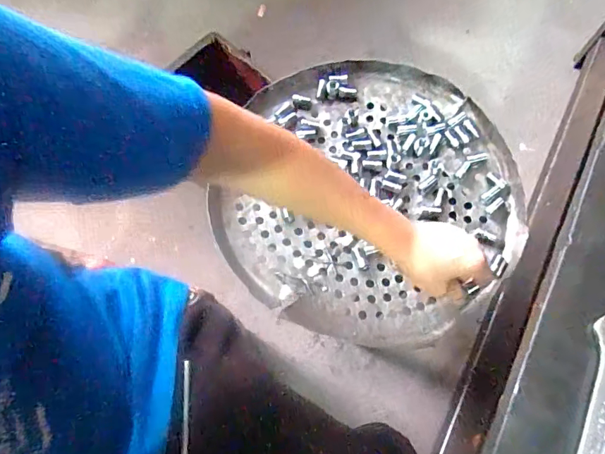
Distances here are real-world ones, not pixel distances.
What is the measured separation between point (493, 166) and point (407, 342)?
263mm

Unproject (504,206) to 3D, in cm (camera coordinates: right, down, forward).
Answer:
(25.9, -2.7, 59.2)

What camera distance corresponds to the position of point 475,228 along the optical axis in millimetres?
601

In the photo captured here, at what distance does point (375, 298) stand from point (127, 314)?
280mm

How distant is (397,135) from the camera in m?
0.643

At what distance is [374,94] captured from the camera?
663 millimetres

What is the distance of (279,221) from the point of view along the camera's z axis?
0.590m

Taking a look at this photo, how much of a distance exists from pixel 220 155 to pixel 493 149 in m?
0.417

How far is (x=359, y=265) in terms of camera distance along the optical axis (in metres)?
0.571

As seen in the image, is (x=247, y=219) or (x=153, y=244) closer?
(x=247, y=219)

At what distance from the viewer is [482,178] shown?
2.006 feet

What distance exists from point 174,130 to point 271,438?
290 millimetres

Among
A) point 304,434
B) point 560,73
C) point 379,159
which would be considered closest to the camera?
point 304,434

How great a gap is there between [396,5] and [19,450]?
5.935 feet

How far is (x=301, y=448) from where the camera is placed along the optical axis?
42.2 centimetres

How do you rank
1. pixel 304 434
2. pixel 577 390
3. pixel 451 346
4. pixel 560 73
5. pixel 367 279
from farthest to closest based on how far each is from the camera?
1. pixel 560 73
2. pixel 451 346
3. pixel 367 279
4. pixel 304 434
5. pixel 577 390

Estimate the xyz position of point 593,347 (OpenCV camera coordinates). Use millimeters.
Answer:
(212, 88, 338)

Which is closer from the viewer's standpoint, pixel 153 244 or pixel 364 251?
pixel 364 251

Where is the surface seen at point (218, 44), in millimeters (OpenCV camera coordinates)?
(-173, -378, 959)

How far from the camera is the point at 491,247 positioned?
1.932 ft

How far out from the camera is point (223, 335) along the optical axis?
1.483 feet

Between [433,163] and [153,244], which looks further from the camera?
[153,244]

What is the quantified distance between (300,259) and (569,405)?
32.1cm
